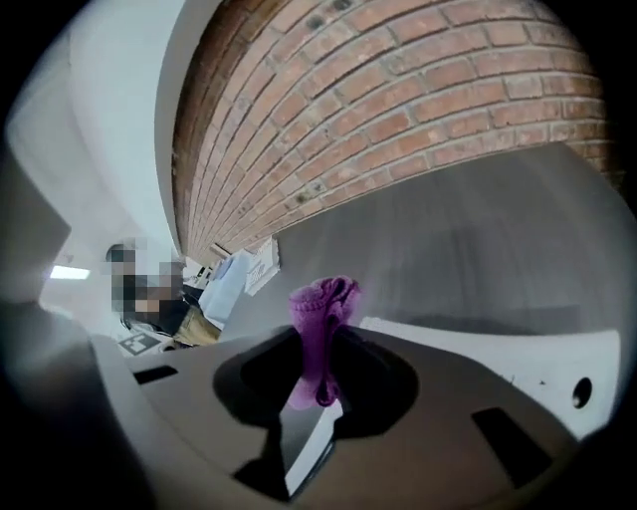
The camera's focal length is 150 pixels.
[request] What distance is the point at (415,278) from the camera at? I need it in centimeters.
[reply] 21.2 cm
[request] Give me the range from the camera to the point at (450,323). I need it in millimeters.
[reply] 145 mm
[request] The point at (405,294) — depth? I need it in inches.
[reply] 8.2 in
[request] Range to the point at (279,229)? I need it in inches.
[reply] 30.9 in
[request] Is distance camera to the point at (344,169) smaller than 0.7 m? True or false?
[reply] true
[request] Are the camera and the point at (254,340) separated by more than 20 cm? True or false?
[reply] false
